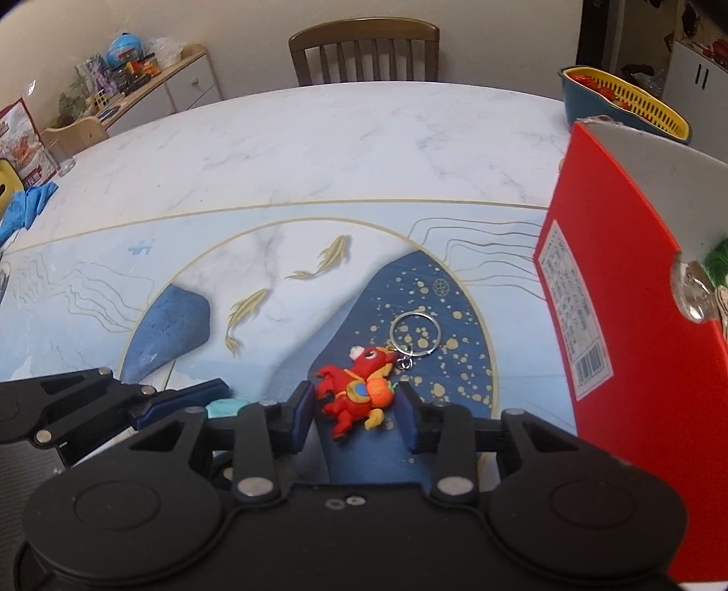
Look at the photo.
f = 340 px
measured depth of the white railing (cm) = No white railing visible.
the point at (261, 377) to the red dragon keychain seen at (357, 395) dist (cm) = 6.2
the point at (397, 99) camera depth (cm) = 37.9
